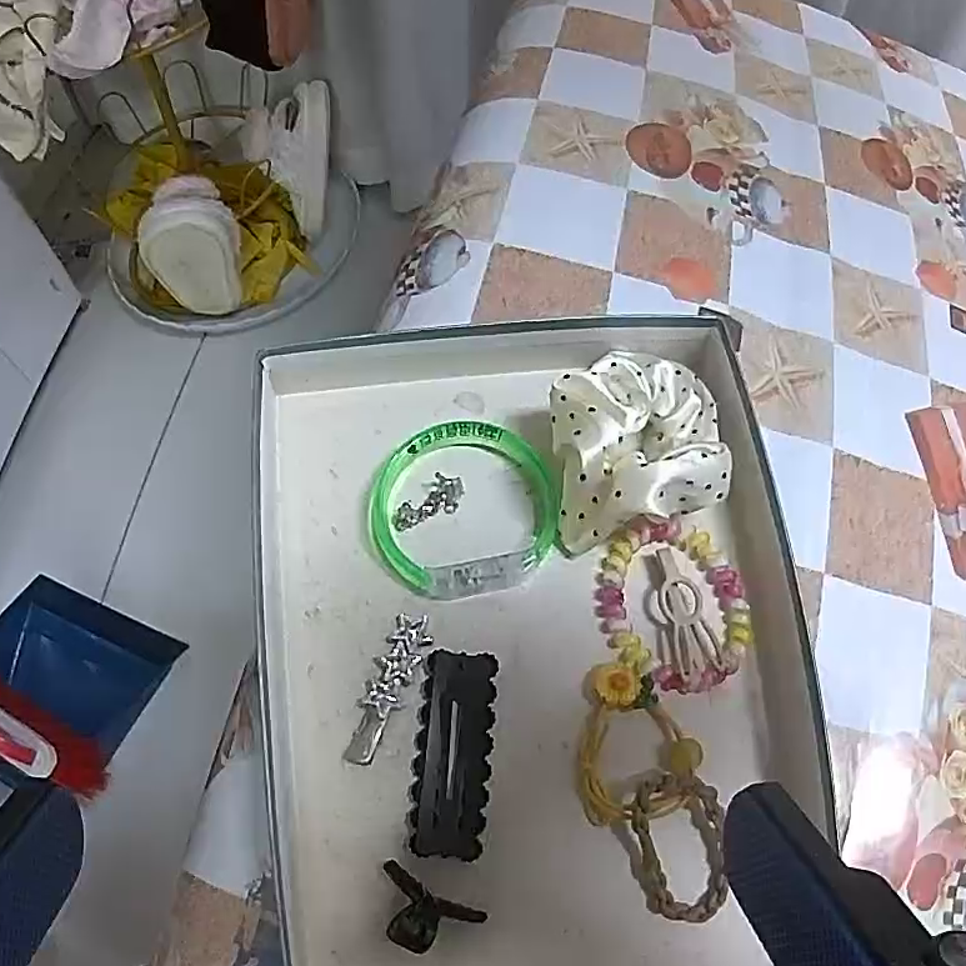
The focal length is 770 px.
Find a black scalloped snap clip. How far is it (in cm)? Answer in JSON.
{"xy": [456, 711], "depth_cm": 29.7}
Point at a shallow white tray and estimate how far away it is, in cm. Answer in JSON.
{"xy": [567, 965], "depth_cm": 26.8}
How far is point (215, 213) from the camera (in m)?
0.817
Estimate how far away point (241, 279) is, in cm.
95.7
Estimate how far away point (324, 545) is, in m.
0.325
